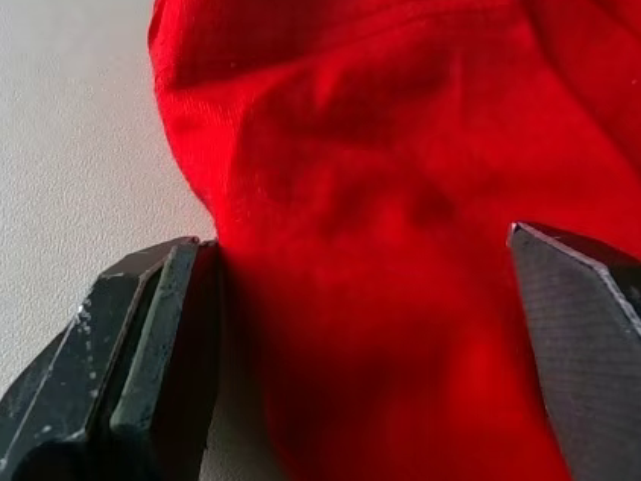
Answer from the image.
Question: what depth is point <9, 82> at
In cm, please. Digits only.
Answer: 12.2

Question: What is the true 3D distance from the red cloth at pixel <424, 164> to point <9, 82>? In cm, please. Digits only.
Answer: 8.8

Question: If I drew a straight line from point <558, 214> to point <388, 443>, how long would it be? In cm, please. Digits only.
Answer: 5.5

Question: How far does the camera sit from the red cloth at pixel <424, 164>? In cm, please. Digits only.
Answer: 11.7

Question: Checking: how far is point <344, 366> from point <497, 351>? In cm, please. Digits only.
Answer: 2.4

